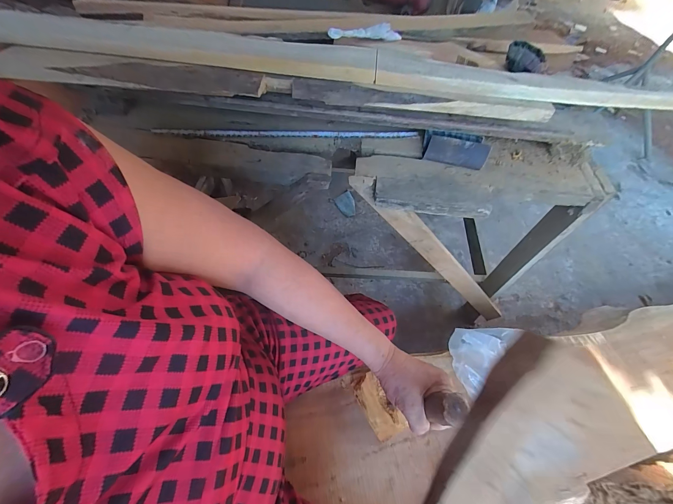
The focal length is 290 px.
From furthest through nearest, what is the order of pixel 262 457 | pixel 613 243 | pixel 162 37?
pixel 613 243, pixel 162 37, pixel 262 457

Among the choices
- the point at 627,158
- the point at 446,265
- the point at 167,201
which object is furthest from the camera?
the point at 627,158

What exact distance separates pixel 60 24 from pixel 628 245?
1.978 m

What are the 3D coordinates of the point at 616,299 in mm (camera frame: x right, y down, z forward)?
(1078, 185, 1118)

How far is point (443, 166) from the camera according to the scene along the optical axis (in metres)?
0.518

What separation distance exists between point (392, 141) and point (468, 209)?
7.68 inches

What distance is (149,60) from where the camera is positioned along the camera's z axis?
45.5 cm

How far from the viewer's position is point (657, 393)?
670mm

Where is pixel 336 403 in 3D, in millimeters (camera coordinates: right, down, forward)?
(0, 274, 523)

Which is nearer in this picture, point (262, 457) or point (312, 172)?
point (262, 457)

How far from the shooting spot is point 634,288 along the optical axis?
1159 mm

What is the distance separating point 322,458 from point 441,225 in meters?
1.039

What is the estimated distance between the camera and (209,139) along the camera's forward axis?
0.539m

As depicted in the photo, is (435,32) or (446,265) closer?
(435,32)

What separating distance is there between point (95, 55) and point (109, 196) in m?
0.473

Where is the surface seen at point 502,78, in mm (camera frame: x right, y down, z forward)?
(242, -254, 423)

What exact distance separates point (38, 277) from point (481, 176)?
1.834ft

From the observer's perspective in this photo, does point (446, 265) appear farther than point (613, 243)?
No

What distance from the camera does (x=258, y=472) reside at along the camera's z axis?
283mm

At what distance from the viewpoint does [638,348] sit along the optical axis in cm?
75.0

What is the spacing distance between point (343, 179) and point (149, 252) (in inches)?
45.02

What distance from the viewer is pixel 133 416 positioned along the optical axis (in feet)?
0.543

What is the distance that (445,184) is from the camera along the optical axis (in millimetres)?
502
